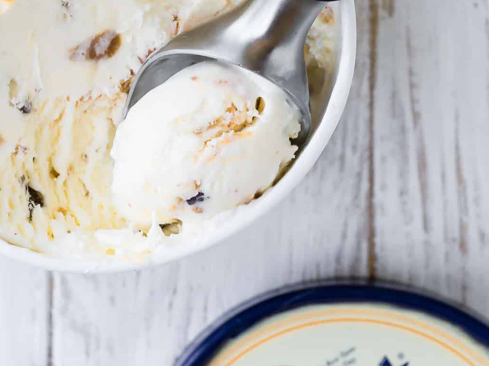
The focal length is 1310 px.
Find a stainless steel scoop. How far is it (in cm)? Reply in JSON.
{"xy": [246, 43], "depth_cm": 29.2}
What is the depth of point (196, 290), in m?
0.360
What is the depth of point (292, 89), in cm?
29.6
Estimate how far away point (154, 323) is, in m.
0.361
